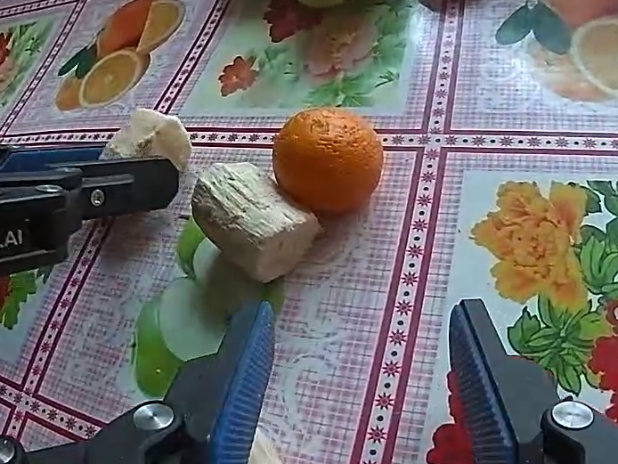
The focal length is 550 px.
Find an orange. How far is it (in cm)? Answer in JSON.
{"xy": [326, 150], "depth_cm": 16.4}
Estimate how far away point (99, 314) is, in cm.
17.3
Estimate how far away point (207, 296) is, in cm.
16.9
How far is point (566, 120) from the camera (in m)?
0.180
